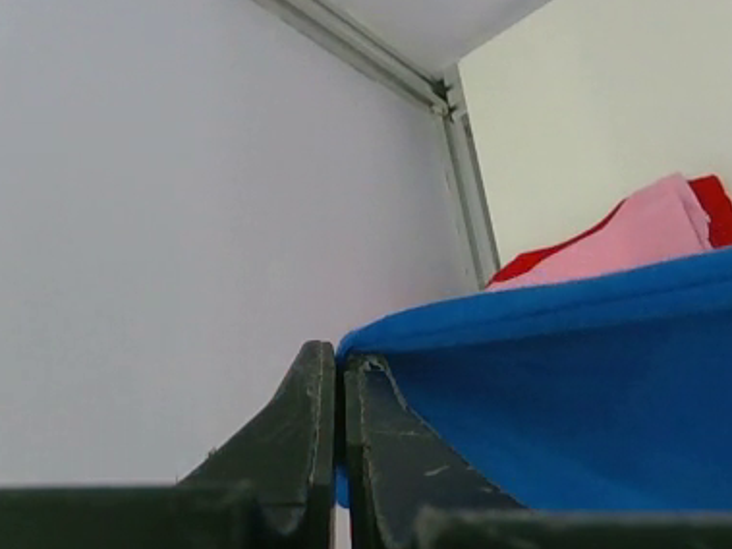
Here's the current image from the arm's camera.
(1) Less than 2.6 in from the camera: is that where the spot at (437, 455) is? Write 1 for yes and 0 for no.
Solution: 0
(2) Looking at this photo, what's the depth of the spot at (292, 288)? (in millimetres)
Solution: about 586 mm
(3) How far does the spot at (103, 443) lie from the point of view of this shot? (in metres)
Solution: about 0.416 m
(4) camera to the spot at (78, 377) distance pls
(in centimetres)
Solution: about 41.9 cm
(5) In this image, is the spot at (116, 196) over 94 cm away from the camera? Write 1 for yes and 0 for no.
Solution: 0
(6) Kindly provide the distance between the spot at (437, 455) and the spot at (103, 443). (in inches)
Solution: about 14.5 in
